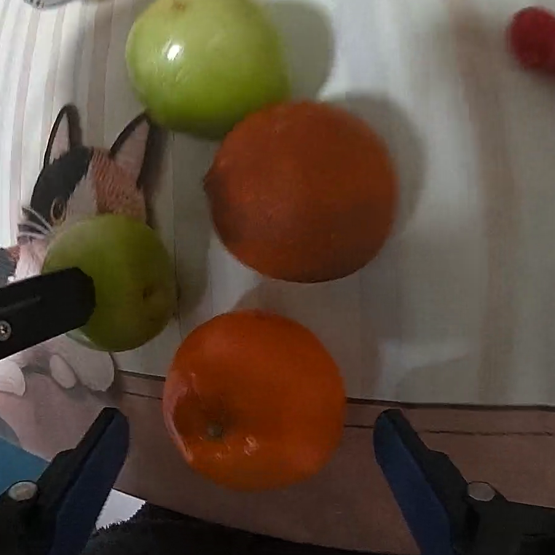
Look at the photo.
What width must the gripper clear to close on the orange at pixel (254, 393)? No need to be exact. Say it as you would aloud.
six centimetres
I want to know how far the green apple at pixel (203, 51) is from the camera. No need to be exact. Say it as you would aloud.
nine centimetres
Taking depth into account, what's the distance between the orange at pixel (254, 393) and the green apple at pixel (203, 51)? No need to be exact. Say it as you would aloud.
ten centimetres
